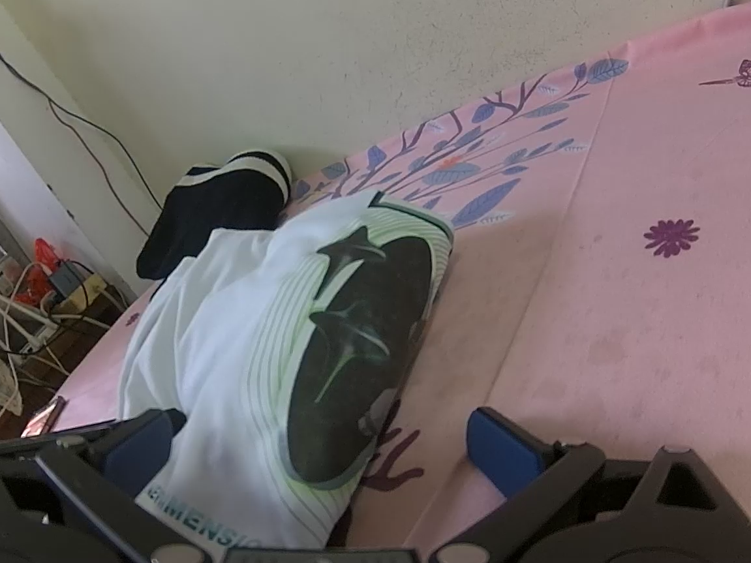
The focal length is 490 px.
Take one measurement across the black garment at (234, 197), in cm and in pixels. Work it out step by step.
Physical span ≈ 20.9 cm
Edge pixels: (149, 236), (290, 172)
Span in pixels = √((290 - 149)² + (236 - 172)²) = 155 px
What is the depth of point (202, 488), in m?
0.167
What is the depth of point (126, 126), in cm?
77.0
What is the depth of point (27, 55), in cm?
73.0
